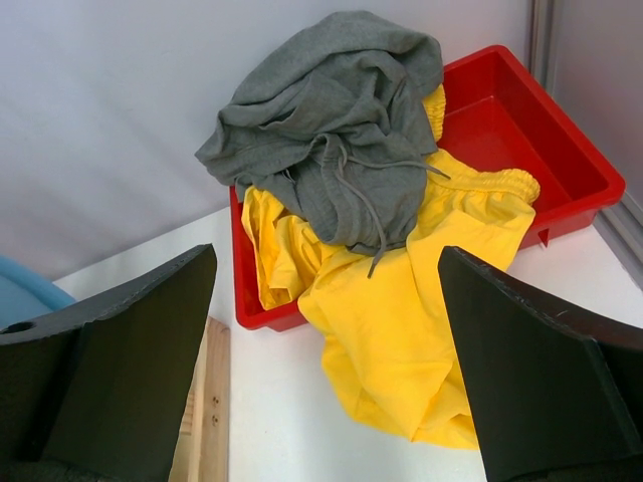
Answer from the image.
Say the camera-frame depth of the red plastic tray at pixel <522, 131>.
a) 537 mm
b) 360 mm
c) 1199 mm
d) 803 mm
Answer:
a)
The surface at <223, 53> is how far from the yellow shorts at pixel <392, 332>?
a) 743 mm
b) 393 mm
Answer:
b)
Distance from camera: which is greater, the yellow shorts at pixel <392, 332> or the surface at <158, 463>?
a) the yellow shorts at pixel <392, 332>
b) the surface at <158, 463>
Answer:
a)
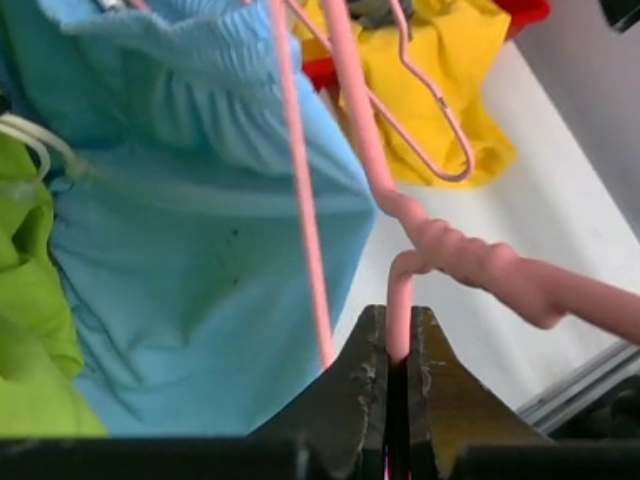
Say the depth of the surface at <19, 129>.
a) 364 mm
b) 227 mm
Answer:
a)
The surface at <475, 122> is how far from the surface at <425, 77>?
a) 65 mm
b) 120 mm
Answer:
b)
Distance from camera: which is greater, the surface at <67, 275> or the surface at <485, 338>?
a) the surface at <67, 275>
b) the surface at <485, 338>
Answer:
b)
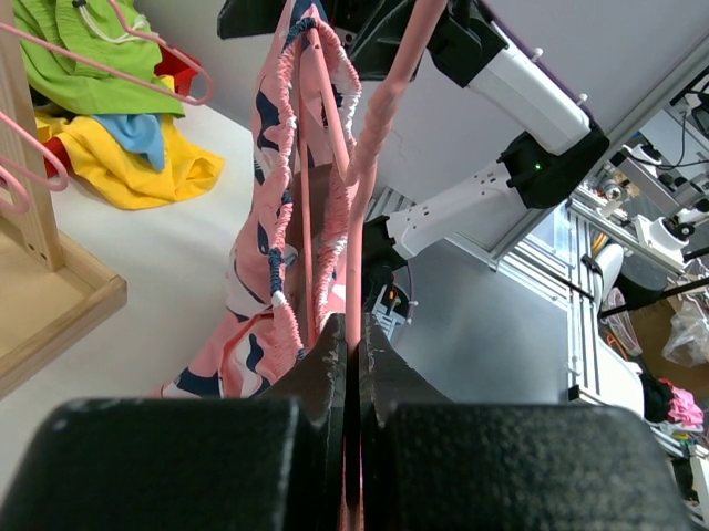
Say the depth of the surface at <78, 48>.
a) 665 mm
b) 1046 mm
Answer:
a)
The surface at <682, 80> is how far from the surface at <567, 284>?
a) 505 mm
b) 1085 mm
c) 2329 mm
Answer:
a)
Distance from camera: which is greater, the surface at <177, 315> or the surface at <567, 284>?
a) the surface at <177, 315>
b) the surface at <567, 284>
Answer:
b)
